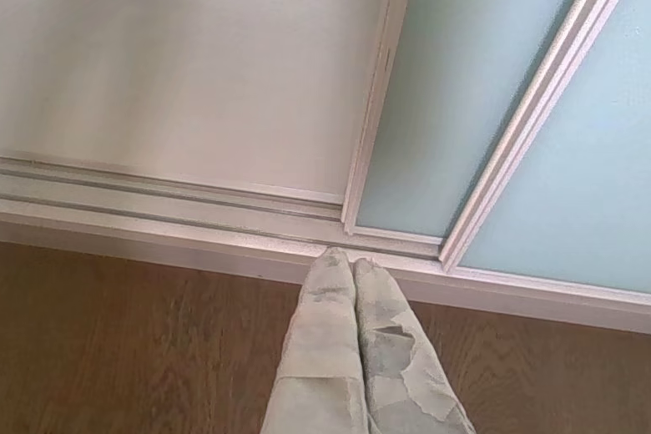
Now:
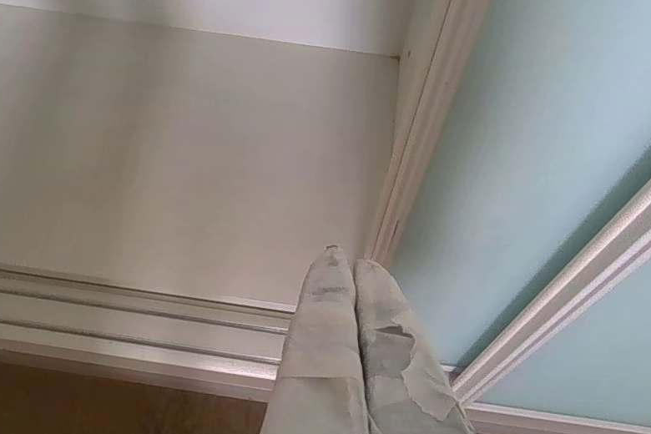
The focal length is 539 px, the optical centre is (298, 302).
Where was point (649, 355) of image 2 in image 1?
[603, 183]
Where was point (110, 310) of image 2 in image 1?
[135, 193]
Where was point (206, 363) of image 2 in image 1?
[221, 237]
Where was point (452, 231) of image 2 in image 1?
[434, 60]
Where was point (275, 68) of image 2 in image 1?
out of view
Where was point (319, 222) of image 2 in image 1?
[320, 122]
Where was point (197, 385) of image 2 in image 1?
[212, 262]
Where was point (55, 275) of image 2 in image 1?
[85, 164]
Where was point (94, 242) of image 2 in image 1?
[119, 137]
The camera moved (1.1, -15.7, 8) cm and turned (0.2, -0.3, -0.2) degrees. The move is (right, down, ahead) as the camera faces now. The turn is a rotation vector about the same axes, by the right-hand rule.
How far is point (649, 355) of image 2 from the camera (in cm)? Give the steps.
Match in image 1: (603, 183)
Lens distortion: small
Without the rotation = (603, 183) rotated by (-0.2, 0.3, 0.2) degrees = (607, 186)
Shift in y = 186 - 355 = -169 px
Pixels from centre = 186 - 302 = -116 px
Depth = (focal length · move down - pixels from centre · move ahead) / shift = (539 · (-15.7) - (-116) · 8) / (-169) = (-8462.3 - (-928)) / (-169) = -7534.3 / (-169) = 44.6 cm
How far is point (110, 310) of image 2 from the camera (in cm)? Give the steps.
Match in image 1: (135, 193)
Lens distortion: small
Without the rotation = (135, 193) rotated by (-0.2, 0.3, 0.2) degrees = (139, 195)
Shift in y = 195 - 310 = -115 px
Pixels from centre = 195 - 302 = -107 px
Depth = (focal length · move down - pixels from centre · move ahead) / shift = (539 · (-15.7) - (-107) · 8) / (-115) = (-8462.3 - (-856)) / (-115) = -7606.3 / (-115) = 66.1 cm
